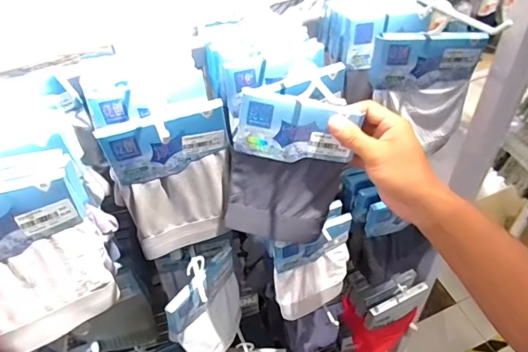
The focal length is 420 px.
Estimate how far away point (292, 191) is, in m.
0.462
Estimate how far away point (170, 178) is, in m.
0.450
